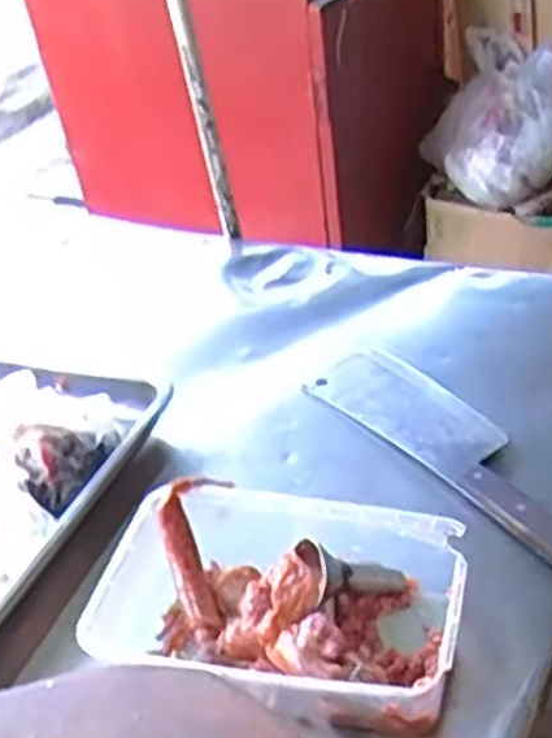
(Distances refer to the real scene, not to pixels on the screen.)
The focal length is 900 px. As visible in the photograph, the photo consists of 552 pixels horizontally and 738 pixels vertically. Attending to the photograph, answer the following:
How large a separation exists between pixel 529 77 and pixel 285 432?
1206 millimetres

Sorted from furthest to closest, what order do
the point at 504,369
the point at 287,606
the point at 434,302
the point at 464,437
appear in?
the point at 434,302 > the point at 504,369 > the point at 464,437 > the point at 287,606

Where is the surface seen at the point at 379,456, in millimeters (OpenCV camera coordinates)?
(91, 77, 788)

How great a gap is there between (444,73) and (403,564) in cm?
144.9

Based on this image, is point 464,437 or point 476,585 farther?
point 464,437

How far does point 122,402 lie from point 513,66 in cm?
123.0

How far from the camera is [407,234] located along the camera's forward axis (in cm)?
200.4

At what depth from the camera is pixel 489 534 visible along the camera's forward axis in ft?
2.282

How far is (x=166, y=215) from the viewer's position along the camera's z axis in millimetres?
1858

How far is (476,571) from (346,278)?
485 millimetres

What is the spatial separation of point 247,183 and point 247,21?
33.6 cm

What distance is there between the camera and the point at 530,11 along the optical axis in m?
1.757

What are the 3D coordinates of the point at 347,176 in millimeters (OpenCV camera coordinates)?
(154, -387, 1951)

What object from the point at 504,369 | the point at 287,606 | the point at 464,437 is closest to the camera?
the point at 287,606

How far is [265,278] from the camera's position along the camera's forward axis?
1.064 meters

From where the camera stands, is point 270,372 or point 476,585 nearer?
point 476,585

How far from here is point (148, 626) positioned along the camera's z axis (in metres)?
0.683

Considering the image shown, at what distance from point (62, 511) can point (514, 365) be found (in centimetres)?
44.8

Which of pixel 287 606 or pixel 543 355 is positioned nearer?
pixel 287 606

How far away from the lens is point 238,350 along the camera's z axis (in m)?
0.974

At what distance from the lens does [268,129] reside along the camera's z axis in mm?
1738

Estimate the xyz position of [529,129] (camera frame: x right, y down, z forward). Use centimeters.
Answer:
(47.6, -44.1, 173.6)

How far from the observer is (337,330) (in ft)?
3.144
